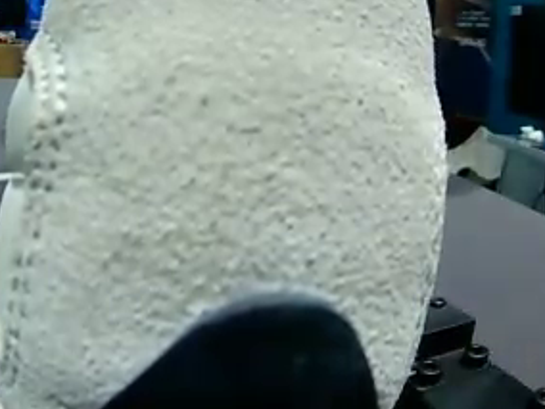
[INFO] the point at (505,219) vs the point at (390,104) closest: the point at (390,104)
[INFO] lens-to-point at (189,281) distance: 5 centimetres
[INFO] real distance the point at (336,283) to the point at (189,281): 2 centimetres
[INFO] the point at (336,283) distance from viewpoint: 5 centimetres
